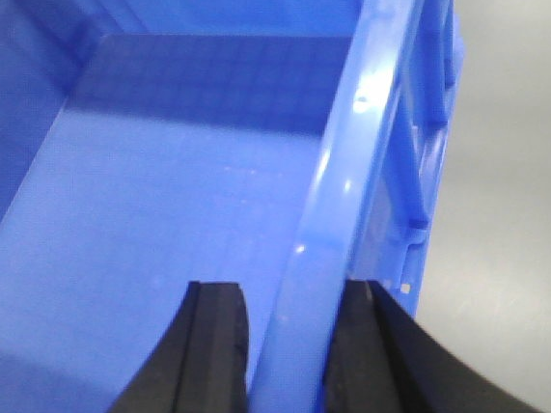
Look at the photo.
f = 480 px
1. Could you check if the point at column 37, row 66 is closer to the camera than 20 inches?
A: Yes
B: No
A
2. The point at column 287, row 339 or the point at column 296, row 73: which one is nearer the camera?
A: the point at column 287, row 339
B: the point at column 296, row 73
A
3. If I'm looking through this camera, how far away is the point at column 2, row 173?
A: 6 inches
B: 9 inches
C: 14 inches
C
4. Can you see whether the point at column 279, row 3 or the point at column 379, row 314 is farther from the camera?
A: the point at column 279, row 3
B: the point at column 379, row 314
A
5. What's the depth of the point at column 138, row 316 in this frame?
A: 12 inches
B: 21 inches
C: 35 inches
A
